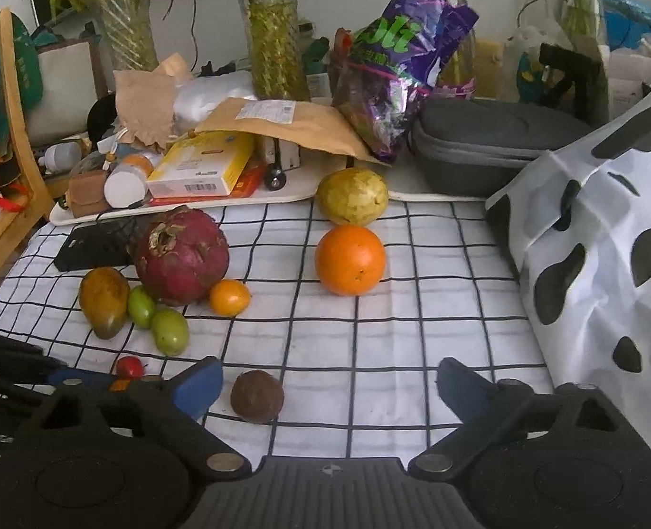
Does the camera see the spot at pixel (292, 267) at a greater distance than the spot at pixel (492, 289)? Return a boolean.
Answer: true
Does the spot at pixel (575, 290) fall at a range of less than 0.26 m from the camera? Return a boolean.
Answer: true
Work out how far the spot at pixel (485, 106) is from the camera's viewpoint. Use m.
Answer: 0.332 m
Based on this photo, what's the distance between the spot at pixel (533, 208) and the spot at pixel (485, 106) in m?
Answer: 0.157 m
